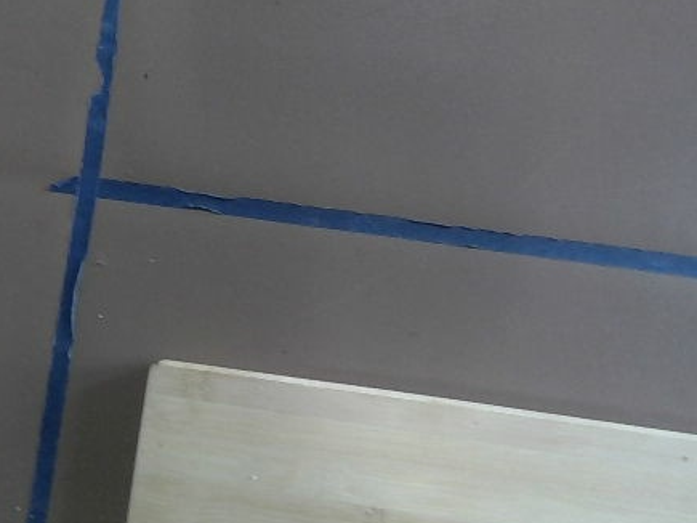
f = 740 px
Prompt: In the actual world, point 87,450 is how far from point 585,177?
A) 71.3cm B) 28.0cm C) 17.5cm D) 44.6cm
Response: B

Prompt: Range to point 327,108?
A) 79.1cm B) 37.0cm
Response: B

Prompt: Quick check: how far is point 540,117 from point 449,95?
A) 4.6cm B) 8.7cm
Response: A

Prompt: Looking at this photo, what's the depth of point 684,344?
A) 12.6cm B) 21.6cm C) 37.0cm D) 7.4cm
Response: C

